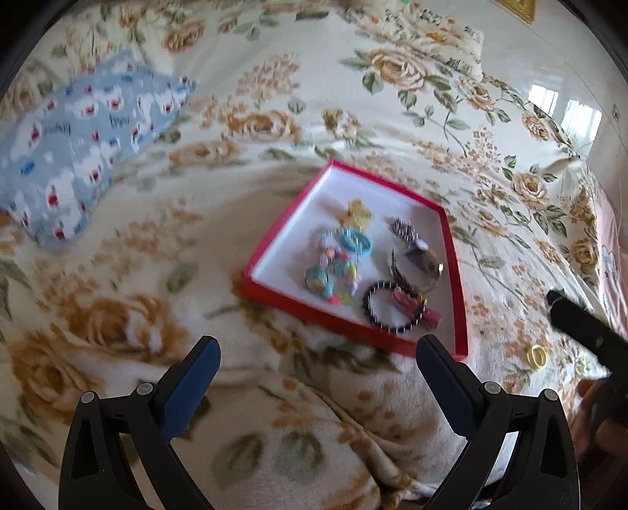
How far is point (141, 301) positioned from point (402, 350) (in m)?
0.260

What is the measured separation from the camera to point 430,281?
266mm

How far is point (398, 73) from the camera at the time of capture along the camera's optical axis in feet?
1.482

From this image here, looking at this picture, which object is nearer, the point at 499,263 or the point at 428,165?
the point at 499,263

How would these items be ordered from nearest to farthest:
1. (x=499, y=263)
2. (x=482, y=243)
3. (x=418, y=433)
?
1. (x=418, y=433)
2. (x=499, y=263)
3. (x=482, y=243)

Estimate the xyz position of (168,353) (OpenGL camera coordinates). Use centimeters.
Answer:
(-13.3, -7.6, -17.7)

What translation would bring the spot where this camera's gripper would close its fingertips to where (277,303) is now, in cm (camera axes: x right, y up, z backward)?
(-3.4, 0.5, -7.1)

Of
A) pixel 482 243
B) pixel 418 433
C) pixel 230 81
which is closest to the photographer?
pixel 418 433

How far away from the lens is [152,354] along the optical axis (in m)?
0.174

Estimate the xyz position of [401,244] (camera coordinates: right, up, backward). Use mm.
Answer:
(113, 33, -312)

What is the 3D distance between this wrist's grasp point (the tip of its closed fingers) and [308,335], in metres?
0.086

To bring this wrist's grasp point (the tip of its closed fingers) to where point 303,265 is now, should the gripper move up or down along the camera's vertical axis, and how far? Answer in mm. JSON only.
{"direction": "up", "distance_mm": 38}

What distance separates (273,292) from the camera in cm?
19.2

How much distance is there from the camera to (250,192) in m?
0.343

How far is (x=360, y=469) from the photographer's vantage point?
135mm

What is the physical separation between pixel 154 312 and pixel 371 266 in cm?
23.9

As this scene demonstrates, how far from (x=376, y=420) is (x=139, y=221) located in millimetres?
380

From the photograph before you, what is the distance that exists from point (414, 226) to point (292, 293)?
23.1cm

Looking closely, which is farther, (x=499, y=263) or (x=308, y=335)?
(x=499, y=263)

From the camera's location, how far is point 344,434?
0.147m

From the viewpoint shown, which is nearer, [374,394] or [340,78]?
[374,394]

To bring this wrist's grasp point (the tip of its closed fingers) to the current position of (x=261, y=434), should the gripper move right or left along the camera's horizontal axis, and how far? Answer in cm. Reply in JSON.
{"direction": "left", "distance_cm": 3.9}

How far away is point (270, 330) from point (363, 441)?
4.92 inches

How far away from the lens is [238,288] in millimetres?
223

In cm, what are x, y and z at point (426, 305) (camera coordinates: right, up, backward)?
(11.8, -4.0, -24.3)

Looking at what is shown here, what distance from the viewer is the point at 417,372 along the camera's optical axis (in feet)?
0.635

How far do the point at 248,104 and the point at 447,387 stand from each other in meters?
0.630
